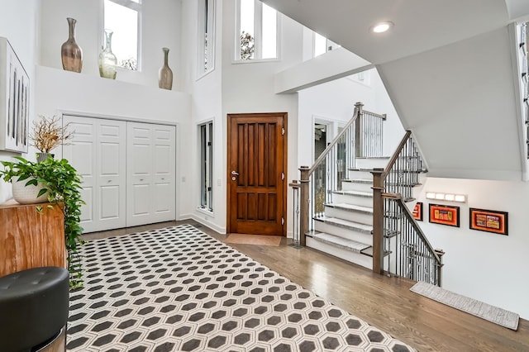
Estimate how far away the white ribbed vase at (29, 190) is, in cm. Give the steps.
Edge pixels: (12, 193), (47, 193)
True size ≈ 28.0 cm
Apparent size = 47 − 12 = 35 px
Focal length ≈ 260 px
Distance = focal length × true size ÷ apparent size = 260 × 28.0 ÷ 35 = 208.0 cm
